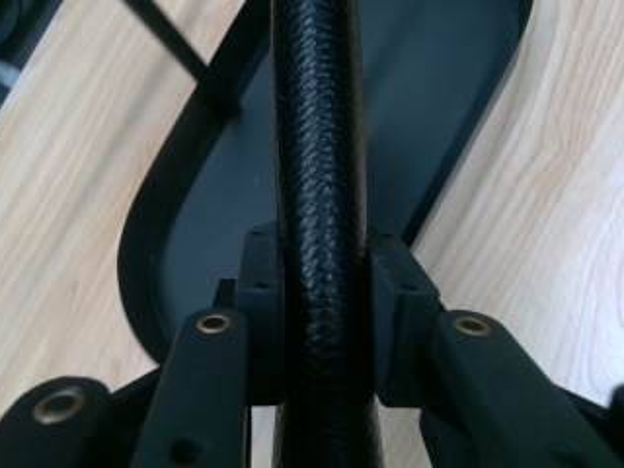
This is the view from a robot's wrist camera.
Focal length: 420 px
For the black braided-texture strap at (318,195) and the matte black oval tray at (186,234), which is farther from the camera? the matte black oval tray
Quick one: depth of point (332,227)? 9.3 cm
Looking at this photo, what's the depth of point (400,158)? 23.6 cm
